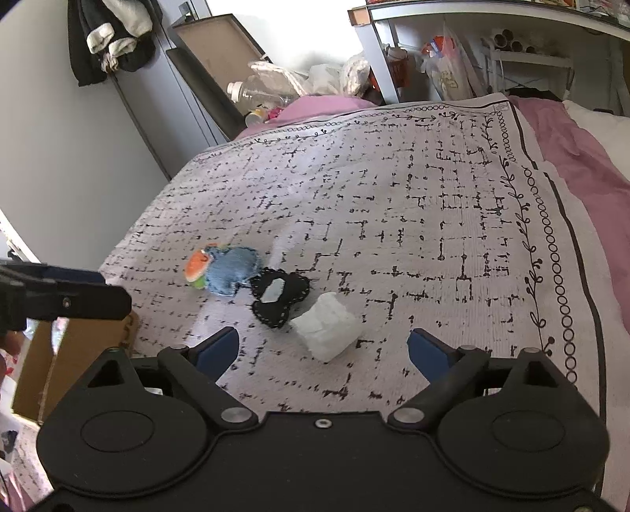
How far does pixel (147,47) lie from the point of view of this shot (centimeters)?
Approx. 91.1 cm
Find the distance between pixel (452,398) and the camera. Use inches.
Approx. 2.4 in
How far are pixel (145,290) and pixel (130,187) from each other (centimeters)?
Approx. 137.2 cm
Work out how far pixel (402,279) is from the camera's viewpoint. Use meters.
Approx. 0.246 m
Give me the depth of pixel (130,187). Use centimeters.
Approx. 137.4 cm
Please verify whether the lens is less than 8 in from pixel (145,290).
Nope
